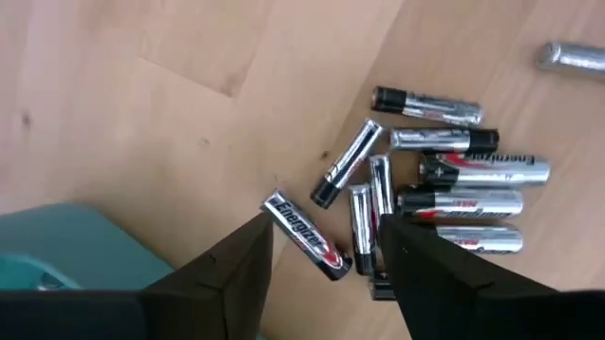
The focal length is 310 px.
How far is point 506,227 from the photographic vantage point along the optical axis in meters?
0.132

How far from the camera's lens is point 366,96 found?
12.8 centimetres

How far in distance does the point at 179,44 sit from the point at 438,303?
130mm

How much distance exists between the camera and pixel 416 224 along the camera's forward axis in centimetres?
13.3

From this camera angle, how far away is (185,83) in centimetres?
13.1

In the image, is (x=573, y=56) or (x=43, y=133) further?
(x=43, y=133)

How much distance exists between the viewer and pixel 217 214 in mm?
145

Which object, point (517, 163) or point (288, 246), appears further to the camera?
point (288, 246)

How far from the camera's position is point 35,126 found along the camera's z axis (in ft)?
0.458

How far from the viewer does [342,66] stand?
0.126 metres

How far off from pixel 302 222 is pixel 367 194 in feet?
0.100

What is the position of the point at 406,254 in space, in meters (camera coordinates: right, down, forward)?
(0.029, 0.024, 0.085)

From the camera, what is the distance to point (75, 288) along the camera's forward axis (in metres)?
0.100

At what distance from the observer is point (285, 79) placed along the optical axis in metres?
0.128

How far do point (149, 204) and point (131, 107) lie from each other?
45 millimetres

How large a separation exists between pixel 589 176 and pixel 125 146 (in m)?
0.205

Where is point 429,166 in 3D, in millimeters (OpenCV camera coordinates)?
(52, -1, 125)

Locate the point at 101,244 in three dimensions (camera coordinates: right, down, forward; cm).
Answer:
(-8.2, 3.0, 12.5)

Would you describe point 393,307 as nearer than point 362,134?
No

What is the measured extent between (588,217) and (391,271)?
0.109 meters

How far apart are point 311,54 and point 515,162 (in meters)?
0.093
